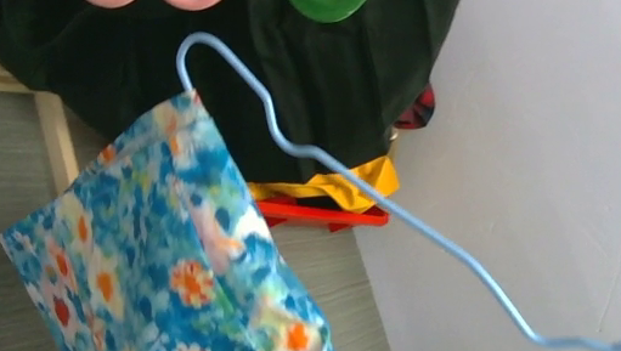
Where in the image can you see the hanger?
(428, 232)

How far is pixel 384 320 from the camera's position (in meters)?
0.814

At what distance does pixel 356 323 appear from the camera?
73.9cm

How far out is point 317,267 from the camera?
0.696 meters

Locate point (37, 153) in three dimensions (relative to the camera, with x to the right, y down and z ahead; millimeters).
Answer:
(-230, -19, 464)

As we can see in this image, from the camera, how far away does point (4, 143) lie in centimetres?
44.6

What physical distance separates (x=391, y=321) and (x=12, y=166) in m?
0.577

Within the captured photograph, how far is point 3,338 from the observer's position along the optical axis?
426 mm

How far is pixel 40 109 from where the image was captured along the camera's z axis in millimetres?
470

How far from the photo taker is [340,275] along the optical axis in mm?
730

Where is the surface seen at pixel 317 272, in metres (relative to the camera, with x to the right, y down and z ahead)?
(0.011, 0.126, 0.695)

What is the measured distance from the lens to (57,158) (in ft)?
1.545

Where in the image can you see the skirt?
(181, 299)
